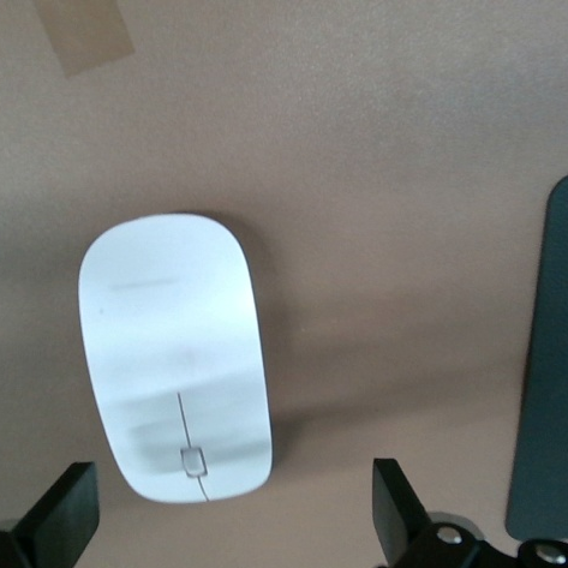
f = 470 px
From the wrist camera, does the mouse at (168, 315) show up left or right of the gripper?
left
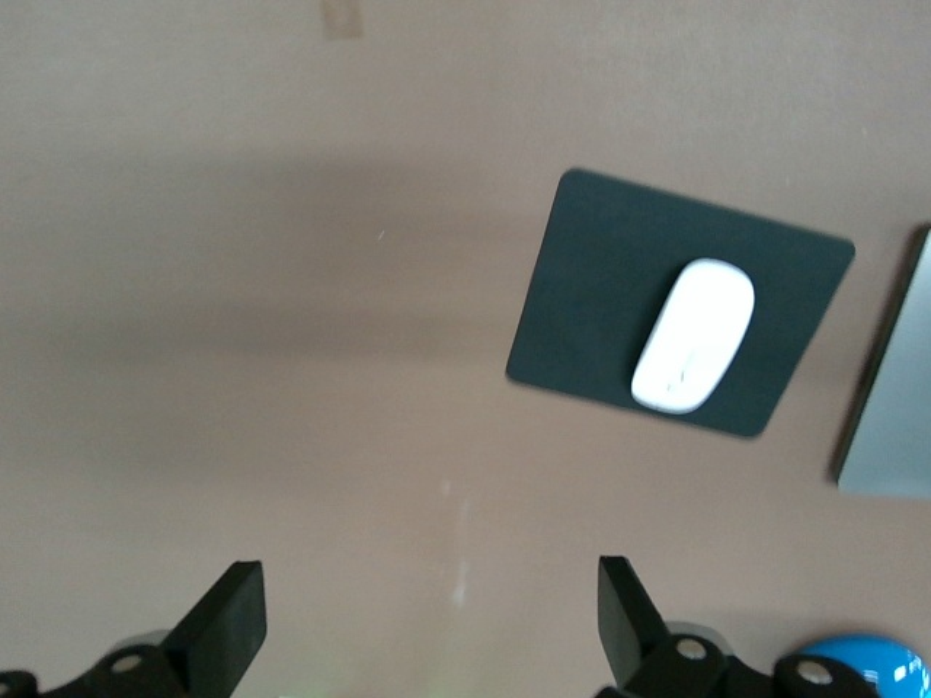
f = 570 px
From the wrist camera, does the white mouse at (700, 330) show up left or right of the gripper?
right
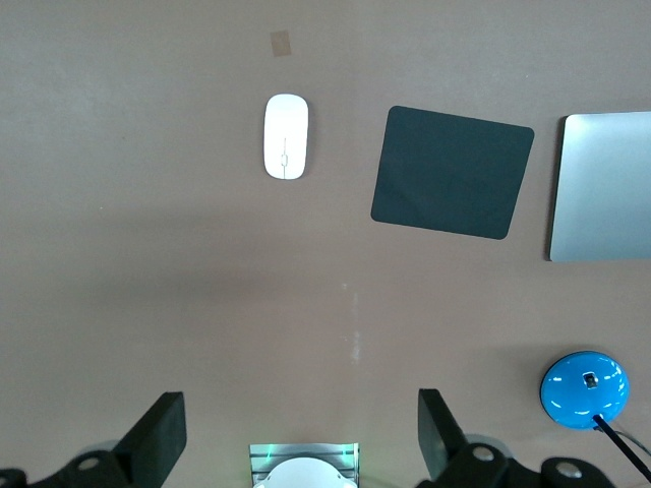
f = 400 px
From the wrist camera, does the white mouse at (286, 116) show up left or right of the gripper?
left
